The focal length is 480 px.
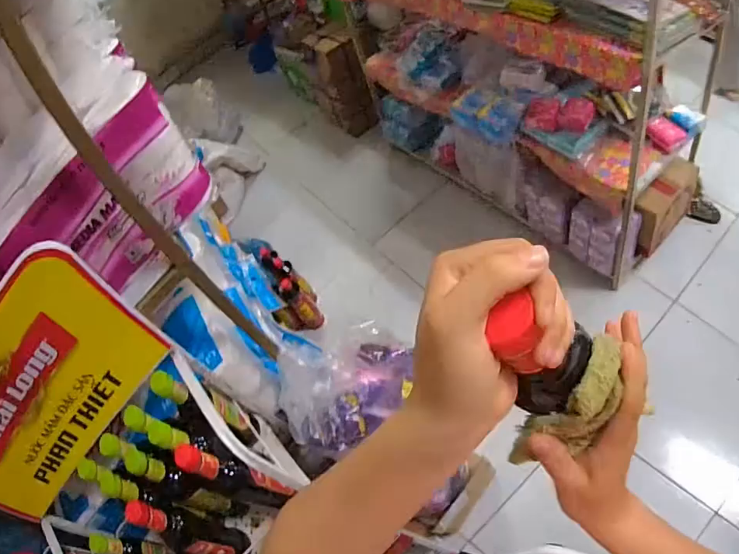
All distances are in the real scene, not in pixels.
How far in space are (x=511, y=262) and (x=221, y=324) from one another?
0.664 m

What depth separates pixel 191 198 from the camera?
1.988 ft

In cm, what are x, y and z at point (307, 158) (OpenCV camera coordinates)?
(-30.0, -52.1, 210.9)

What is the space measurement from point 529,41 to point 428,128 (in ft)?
2.870

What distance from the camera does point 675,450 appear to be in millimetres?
1065

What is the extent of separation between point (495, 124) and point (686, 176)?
1.932 feet

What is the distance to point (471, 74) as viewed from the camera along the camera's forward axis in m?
1.252

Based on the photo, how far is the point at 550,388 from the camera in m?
0.245

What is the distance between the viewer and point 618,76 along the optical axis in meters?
0.805

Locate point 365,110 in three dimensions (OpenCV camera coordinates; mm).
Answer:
(-47, -682, 1914)

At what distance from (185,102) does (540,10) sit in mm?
1865

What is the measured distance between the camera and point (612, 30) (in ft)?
2.513

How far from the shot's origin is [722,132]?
1485 millimetres

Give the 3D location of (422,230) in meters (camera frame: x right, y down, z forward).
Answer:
(0.197, -0.175, 1.799)

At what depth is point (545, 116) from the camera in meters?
1.143

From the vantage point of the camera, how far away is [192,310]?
0.791 meters
